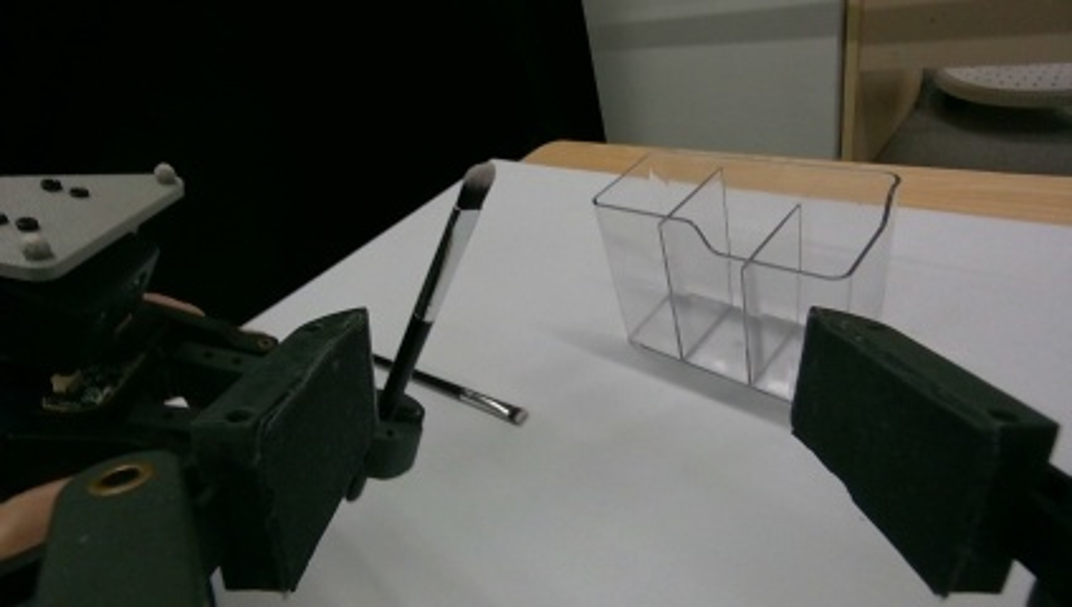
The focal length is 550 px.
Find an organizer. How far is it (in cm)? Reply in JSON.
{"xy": [790, 208], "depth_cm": 27.8}
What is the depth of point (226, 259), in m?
1.232
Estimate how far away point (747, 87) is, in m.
1.456
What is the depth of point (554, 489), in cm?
27.7
